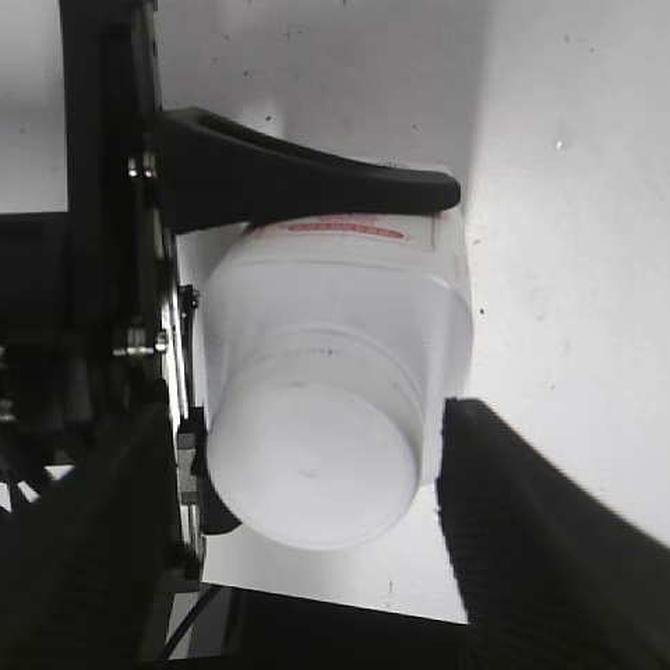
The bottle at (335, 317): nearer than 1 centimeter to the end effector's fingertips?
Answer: No
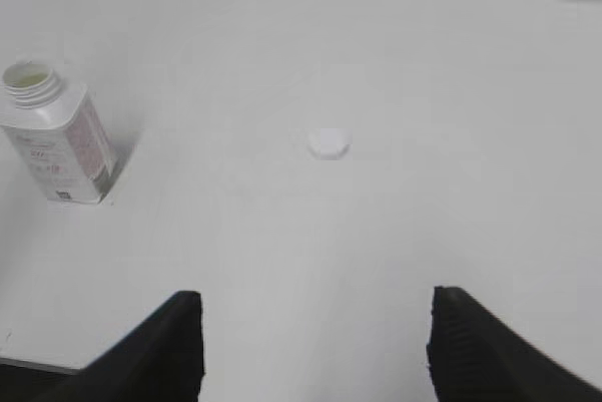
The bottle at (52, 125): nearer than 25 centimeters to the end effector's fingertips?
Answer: No
